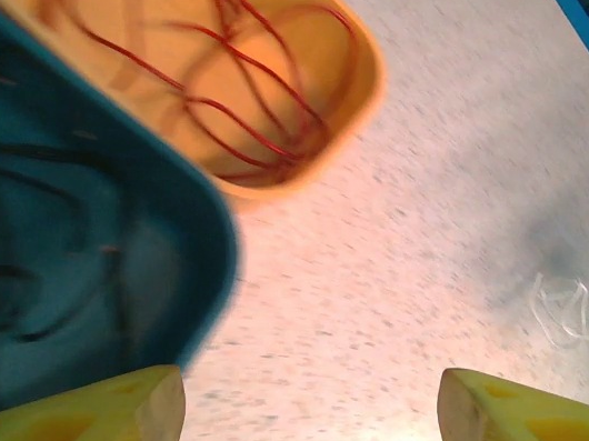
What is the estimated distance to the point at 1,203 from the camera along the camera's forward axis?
22.8cm

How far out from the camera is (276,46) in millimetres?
329

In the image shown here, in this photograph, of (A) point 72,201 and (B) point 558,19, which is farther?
(B) point 558,19

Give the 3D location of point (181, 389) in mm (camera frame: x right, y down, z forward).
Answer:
(-25, 37, 94)

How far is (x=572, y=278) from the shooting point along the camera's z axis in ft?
1.263

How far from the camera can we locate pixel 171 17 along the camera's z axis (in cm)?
30.5

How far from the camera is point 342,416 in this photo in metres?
0.265

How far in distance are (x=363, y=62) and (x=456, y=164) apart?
0.453ft

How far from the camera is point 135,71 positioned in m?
0.281

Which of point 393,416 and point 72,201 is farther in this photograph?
point 393,416

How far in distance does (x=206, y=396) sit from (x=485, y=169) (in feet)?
0.987

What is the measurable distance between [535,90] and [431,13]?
0.139 m

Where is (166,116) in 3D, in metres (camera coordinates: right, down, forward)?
(-0.081, -0.066, 0.278)

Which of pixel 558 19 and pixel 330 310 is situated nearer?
pixel 330 310

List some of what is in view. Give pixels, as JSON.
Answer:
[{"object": "black cable", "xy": [0, 269]}]

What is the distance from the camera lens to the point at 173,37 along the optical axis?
30.1 cm

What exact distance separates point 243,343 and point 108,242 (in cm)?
9.7

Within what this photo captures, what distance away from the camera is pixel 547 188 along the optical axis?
1.345ft
